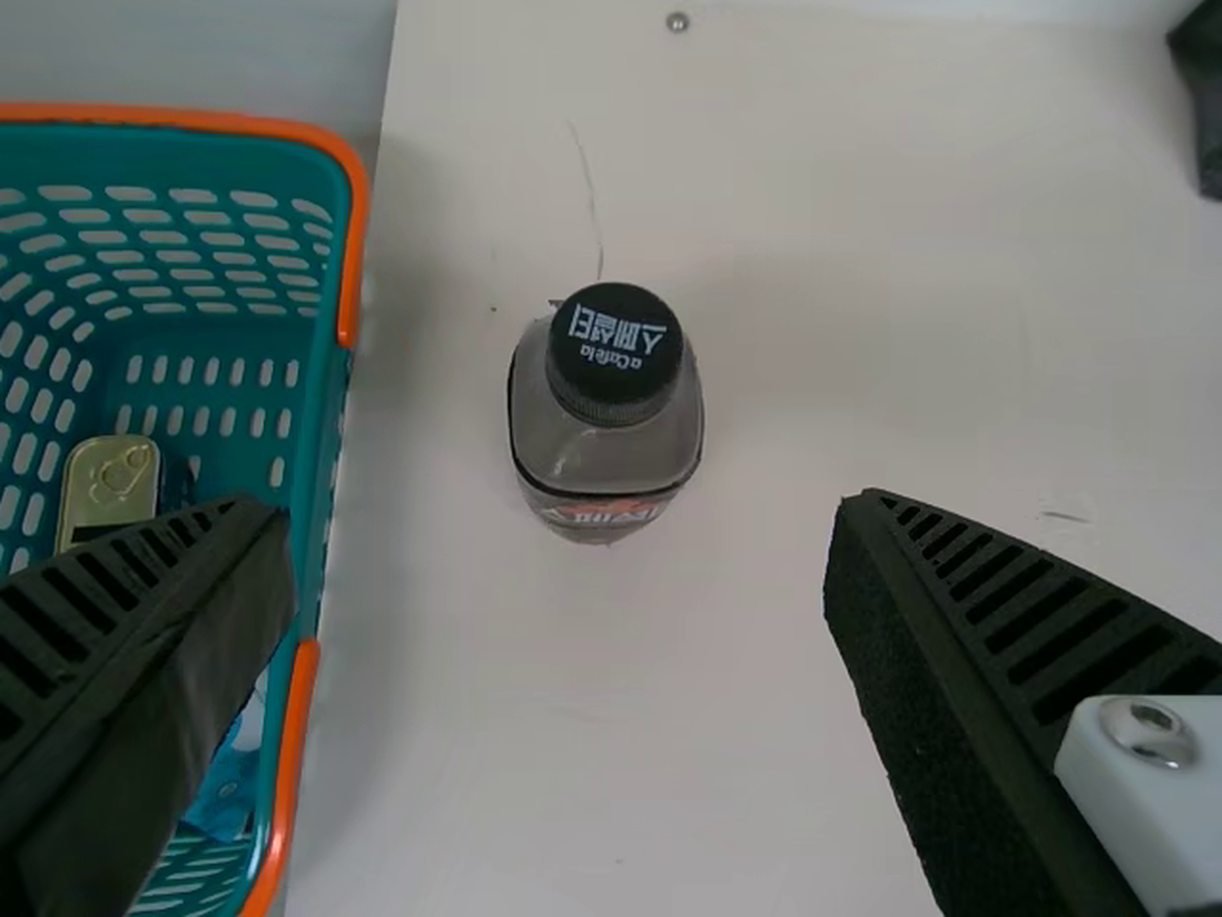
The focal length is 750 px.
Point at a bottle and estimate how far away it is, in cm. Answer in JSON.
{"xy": [604, 383], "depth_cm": 20.4}
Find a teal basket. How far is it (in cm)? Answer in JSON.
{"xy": [180, 247], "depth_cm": 44.6}
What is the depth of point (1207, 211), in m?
0.436
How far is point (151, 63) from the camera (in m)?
0.511
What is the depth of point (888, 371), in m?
0.396
